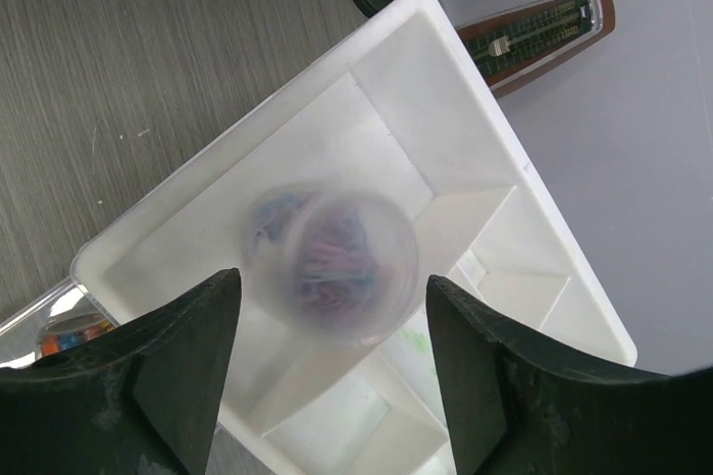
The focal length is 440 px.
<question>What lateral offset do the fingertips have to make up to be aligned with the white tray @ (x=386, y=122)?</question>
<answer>2.8 centimetres right.</answer>
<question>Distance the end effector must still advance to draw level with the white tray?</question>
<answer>Approximately 11.4 centimetres.</answer>
